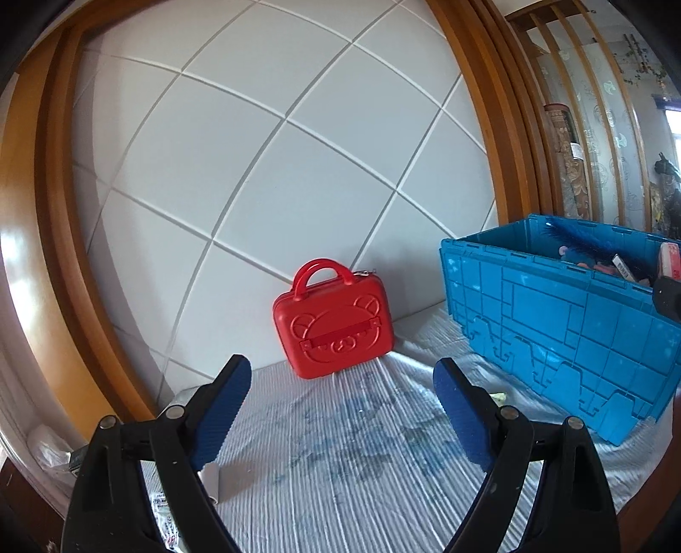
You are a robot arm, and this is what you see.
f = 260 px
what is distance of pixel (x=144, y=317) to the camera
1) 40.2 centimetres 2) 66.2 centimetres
2
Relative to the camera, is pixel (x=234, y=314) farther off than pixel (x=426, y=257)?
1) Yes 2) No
2
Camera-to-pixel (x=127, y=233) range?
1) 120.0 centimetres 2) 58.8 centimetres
2
